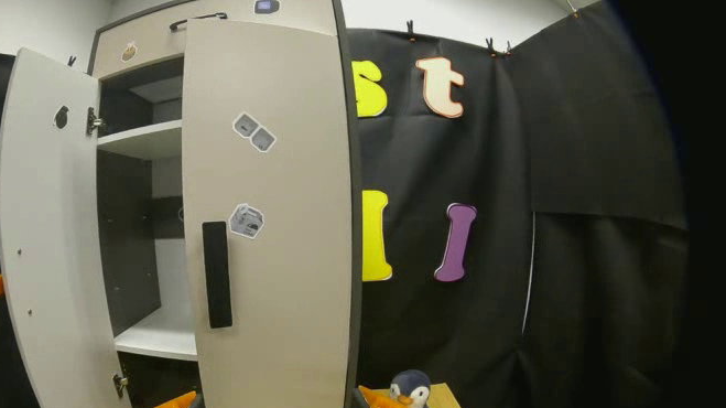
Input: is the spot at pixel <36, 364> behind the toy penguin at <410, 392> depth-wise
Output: No
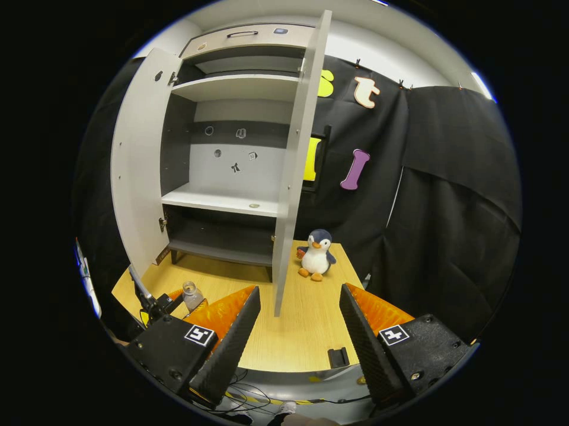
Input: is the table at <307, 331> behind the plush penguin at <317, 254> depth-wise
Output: No
